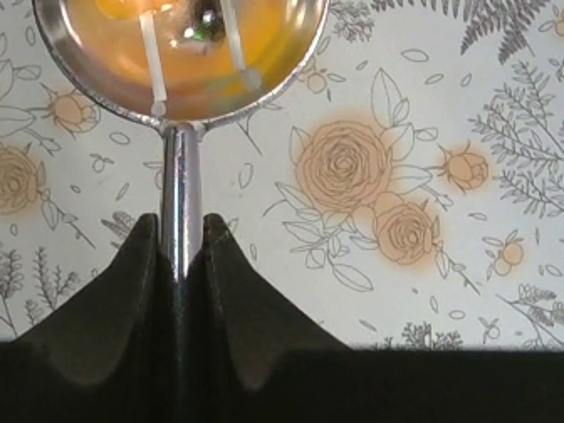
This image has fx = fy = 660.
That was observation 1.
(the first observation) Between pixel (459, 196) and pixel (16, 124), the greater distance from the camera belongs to pixel (459, 196).
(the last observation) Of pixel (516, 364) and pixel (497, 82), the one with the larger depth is pixel (497, 82).
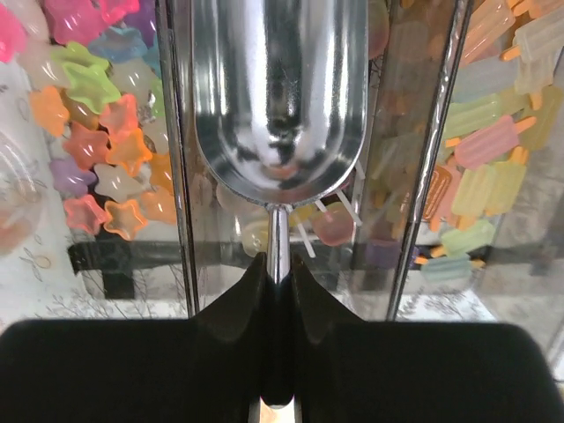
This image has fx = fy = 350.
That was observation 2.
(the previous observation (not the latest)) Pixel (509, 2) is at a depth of 0.30 metres.
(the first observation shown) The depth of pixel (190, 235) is 0.12 metres.
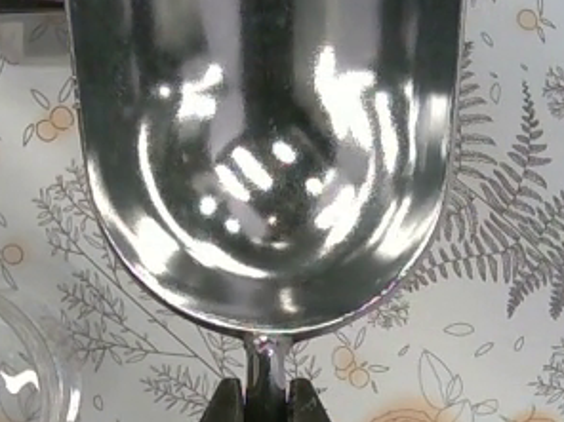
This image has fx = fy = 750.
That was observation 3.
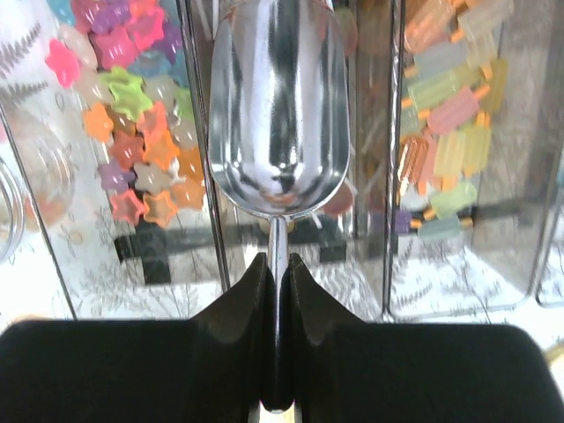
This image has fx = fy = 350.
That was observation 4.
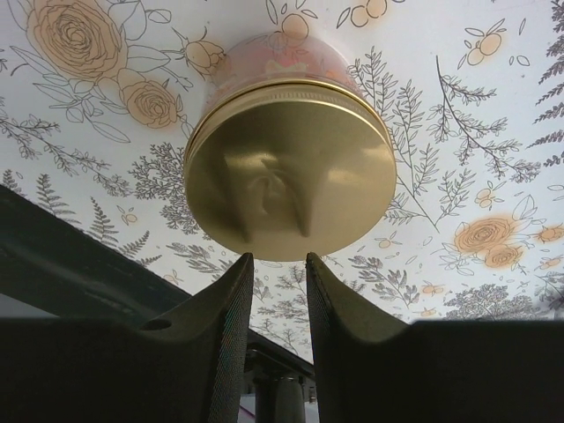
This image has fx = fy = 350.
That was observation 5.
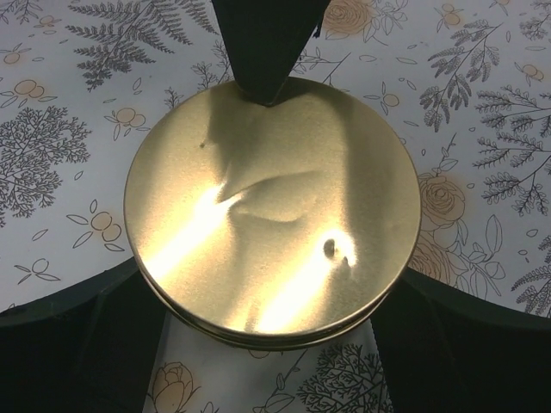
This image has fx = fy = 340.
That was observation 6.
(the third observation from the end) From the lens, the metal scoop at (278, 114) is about 0.12 metres away.
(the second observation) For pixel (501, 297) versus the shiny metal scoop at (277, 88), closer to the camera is the shiny metal scoop at (277, 88).
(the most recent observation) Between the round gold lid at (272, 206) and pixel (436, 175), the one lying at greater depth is pixel (436, 175).
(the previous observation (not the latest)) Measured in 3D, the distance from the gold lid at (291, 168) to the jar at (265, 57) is 0.05 metres.
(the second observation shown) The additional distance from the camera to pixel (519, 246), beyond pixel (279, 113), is 0.09 metres.
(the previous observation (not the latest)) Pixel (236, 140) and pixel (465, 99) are 0.14 metres apart.
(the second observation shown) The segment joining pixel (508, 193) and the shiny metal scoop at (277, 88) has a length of 0.14 metres.
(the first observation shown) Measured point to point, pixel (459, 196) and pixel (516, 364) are 0.28 metres apart.
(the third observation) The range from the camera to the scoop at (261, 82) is 0.12 metres.
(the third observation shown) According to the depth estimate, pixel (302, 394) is 0.13 metres from the camera.
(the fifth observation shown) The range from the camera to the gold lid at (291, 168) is 0.12 metres.
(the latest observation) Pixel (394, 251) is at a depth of 0.09 metres.
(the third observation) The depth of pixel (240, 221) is 0.12 metres.
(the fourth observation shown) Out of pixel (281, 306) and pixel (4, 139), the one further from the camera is pixel (4, 139).
